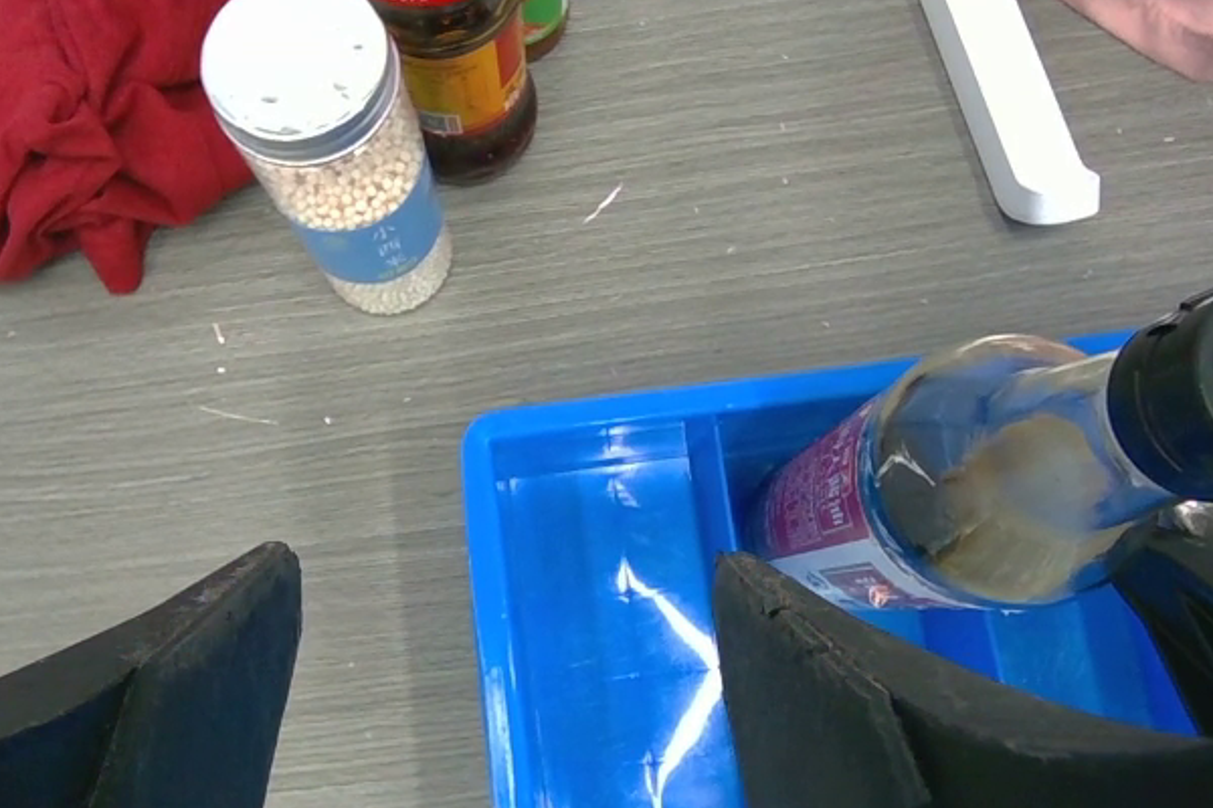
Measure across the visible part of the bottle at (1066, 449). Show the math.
True span ≈ 5.4 cm
Edge pixels: (1042, 339), (1097, 582)
Apparent span = √((1097 − 1042)² + (582 − 339)²) = 249 px
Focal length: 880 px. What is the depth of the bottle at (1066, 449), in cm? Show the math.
Distance from the camera = focal length × true span ÷ apparent span = 880 × 5.4 ÷ 249 = 19.1 cm
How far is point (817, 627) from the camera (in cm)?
10.4
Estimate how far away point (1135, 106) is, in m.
0.395
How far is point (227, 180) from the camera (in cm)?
38.9
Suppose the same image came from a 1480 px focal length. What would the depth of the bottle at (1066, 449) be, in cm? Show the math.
Distance from the camera = focal length × true span ÷ apparent span = 1480 × 5.4 ÷ 249 = 32.1 cm
